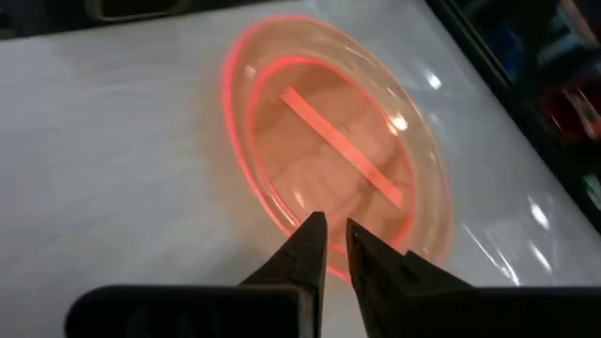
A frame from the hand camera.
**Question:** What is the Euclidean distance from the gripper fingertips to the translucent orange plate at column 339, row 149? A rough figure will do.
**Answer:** 7 centimeters

